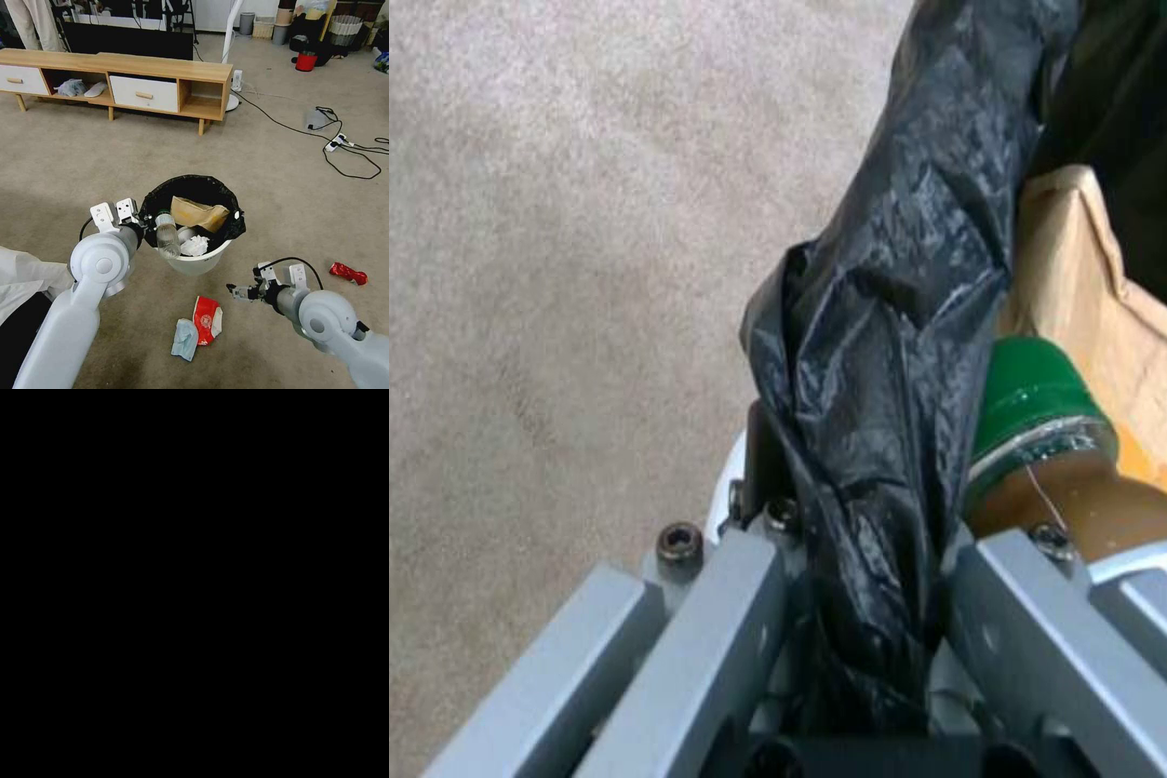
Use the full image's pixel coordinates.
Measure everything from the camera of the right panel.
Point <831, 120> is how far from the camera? 75 cm
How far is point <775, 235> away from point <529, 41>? 32 cm
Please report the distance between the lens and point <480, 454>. 44 cm
